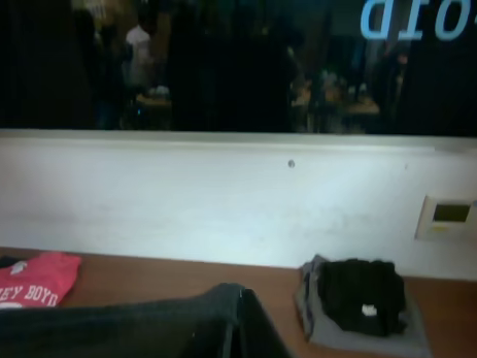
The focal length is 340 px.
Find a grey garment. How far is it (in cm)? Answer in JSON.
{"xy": [407, 345], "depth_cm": 71.0}
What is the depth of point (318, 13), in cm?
72.4
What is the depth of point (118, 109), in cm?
88.4
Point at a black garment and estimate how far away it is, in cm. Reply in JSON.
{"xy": [359, 285], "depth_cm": 80.9}
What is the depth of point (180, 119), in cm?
87.2
